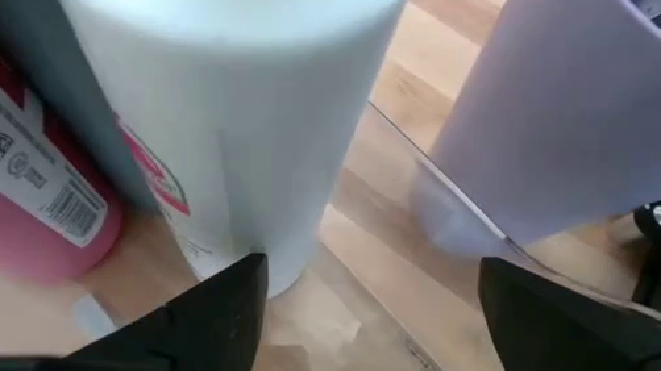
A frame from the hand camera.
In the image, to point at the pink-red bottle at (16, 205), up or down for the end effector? up
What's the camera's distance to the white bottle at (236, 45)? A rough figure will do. approximately 2 inches
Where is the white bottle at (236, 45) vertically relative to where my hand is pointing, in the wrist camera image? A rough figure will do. 2 inches up
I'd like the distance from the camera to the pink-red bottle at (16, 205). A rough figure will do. approximately 4 inches
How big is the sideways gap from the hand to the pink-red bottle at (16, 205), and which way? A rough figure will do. 4 inches to the left
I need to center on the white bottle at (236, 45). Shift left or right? left
